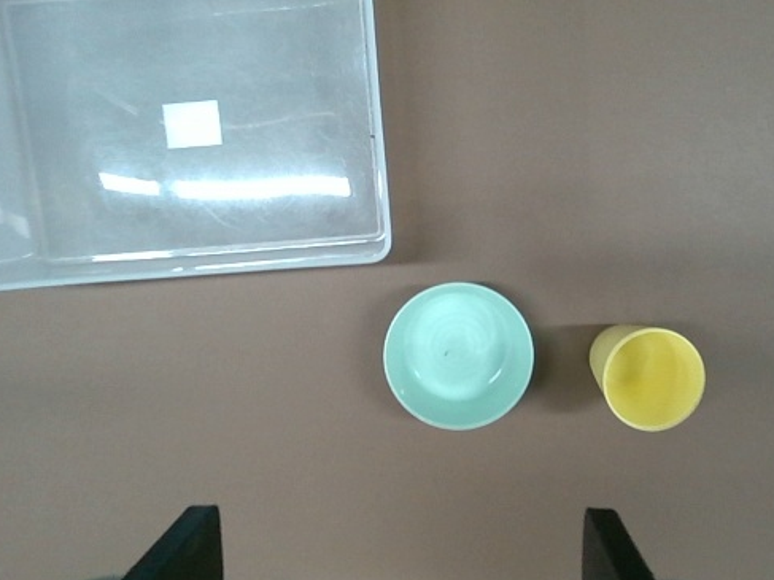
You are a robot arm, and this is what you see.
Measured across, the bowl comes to 4.9 inches.
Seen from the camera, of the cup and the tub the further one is the cup.
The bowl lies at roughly 21.1 inches from the camera.
